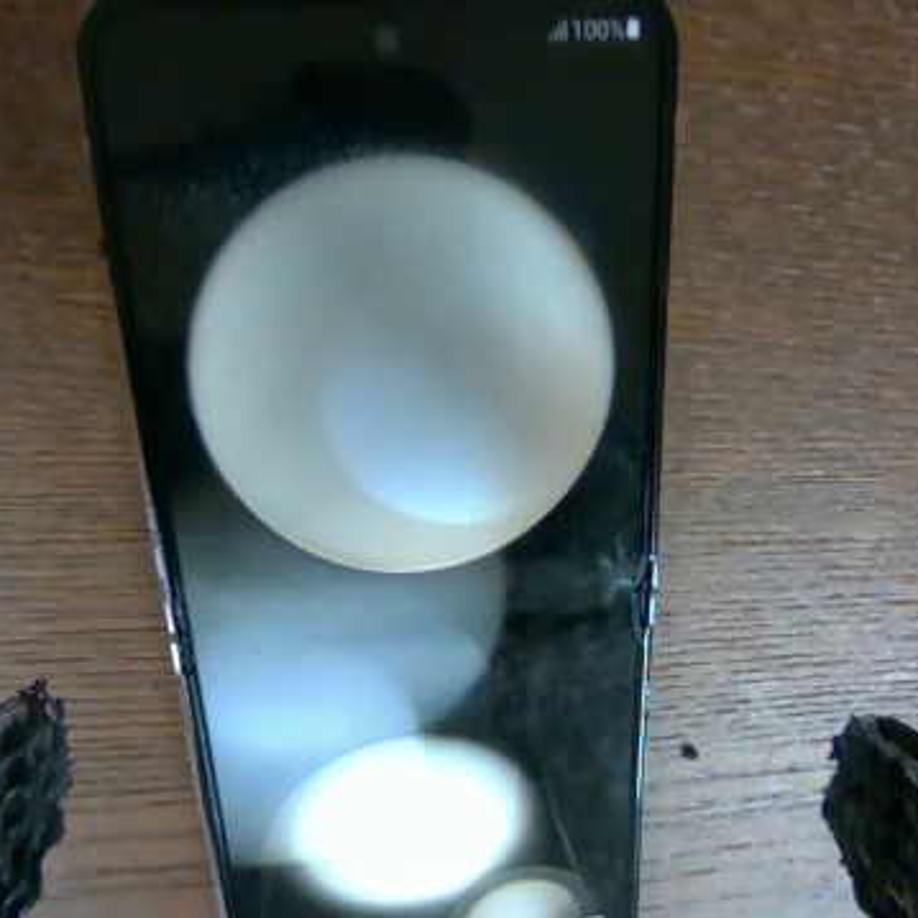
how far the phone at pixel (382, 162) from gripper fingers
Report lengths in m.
About 0.071 m

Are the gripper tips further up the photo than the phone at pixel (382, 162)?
No

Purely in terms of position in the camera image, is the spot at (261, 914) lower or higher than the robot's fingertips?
Lower

